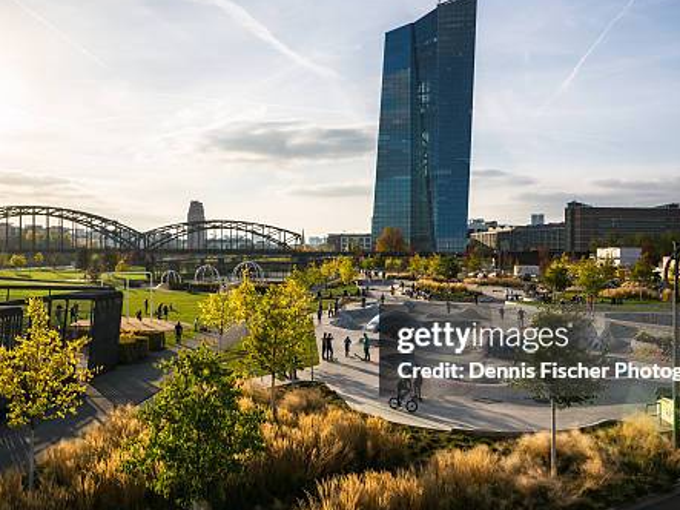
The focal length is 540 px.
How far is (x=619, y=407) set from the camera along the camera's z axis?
2311 centimetres

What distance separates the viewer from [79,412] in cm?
2025

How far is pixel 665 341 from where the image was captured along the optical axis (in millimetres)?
29545

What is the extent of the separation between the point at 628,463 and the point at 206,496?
12.6m

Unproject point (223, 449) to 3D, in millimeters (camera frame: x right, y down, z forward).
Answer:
(-2185, 3620, 9878)

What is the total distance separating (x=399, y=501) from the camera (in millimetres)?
12522

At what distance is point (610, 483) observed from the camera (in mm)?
14931

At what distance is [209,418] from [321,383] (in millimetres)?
16156

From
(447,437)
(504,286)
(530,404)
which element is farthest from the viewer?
(504,286)

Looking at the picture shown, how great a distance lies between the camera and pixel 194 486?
380 inches

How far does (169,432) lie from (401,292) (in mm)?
60185

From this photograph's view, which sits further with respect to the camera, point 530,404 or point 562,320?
point 530,404

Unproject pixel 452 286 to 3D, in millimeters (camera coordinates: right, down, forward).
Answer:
(13308, 3821, 65964)

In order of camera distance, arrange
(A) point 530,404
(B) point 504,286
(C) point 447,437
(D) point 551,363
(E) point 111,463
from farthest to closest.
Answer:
1. (B) point 504,286
2. (A) point 530,404
3. (C) point 447,437
4. (D) point 551,363
5. (E) point 111,463

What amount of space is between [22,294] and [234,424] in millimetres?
61268

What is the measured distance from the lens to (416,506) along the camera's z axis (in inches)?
492

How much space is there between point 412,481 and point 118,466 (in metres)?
7.16

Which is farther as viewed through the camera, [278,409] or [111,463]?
[278,409]

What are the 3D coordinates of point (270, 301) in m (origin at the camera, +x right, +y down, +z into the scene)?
(-2.62, 1.77, 19.99)

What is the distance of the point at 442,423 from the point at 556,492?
260 inches

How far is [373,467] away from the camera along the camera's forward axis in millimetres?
15521

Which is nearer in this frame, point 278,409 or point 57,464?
point 57,464

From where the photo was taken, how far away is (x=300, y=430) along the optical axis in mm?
16090
